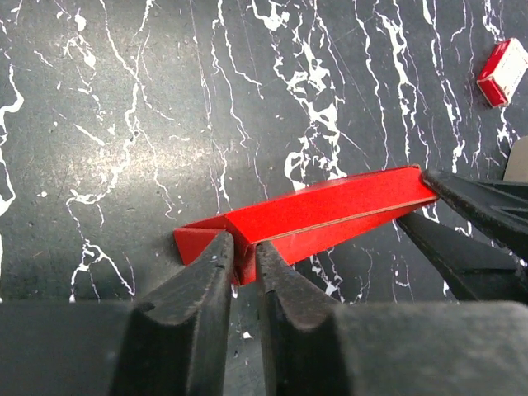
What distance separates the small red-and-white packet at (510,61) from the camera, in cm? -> 37.5 cm
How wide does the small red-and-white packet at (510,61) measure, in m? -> 0.041 m
